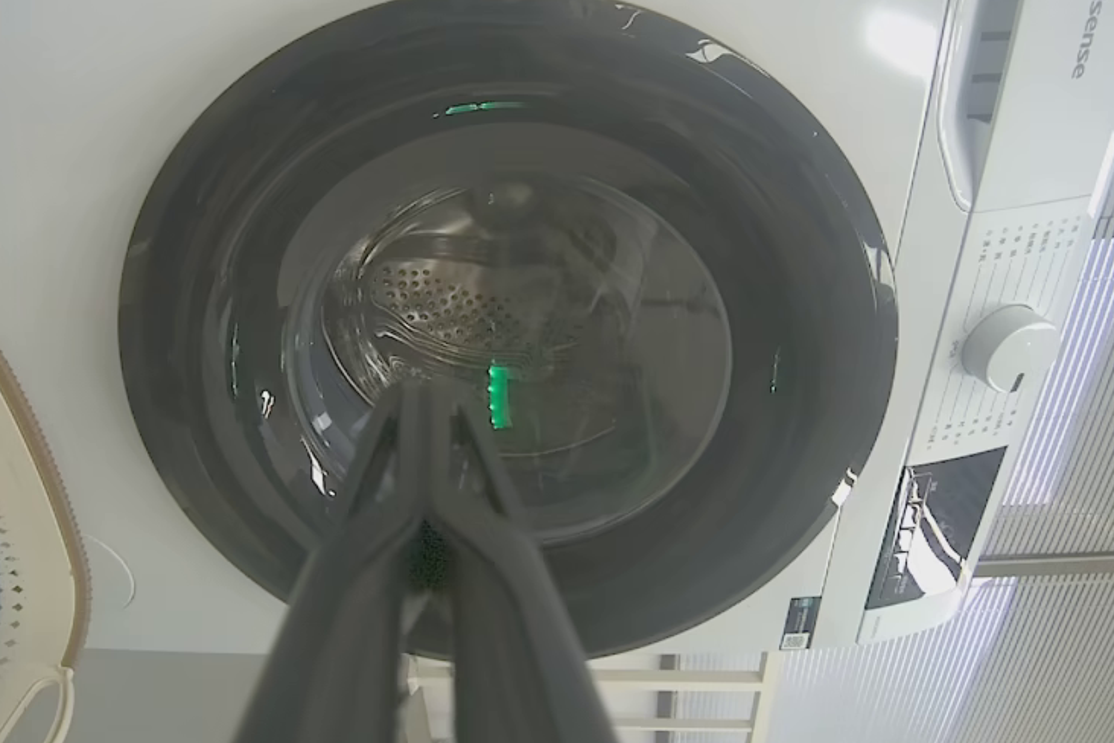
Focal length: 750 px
I need the width of the control knob near 1008,347. Report lengths in inches.
2.1 inches.
Camera-to-control knob near 1008,347 range in inches?
18.5 inches.
Find the depth of the door near 203,343. Report lengths in inches.
18.9 inches.
